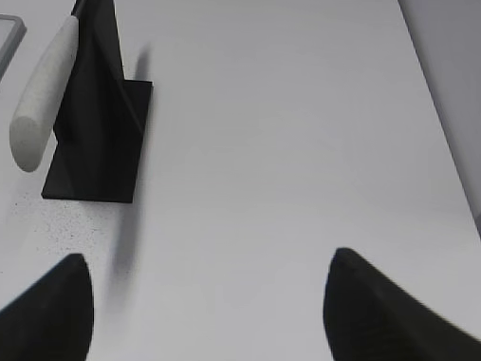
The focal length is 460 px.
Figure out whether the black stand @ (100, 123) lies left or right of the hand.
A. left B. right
A.
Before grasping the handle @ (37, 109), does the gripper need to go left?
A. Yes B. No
A.
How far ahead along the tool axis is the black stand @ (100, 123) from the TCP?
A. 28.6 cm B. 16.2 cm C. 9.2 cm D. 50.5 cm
A.
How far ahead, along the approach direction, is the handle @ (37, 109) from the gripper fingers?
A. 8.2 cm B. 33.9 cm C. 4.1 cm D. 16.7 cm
D.
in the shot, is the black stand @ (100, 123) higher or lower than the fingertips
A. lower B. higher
B.
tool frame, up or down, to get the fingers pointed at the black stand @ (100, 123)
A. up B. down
B.
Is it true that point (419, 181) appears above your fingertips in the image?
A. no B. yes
B.
